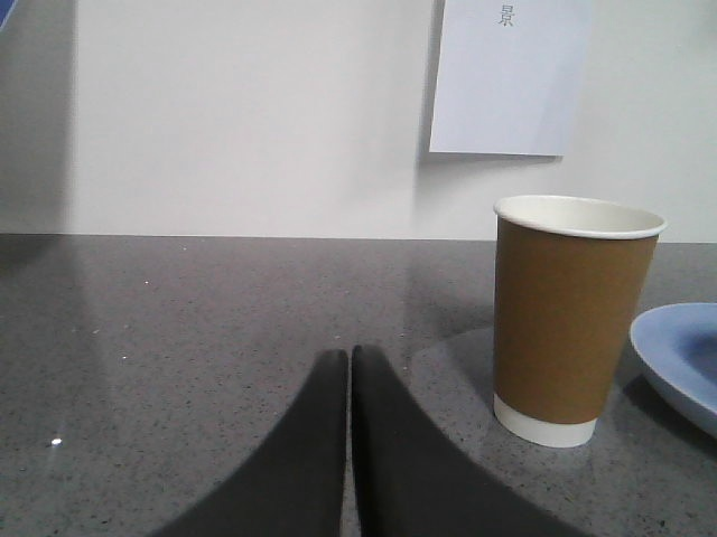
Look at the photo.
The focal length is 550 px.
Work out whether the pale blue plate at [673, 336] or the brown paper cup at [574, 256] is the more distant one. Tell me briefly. The pale blue plate.
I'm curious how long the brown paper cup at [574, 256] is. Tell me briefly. Maybe 149 mm.
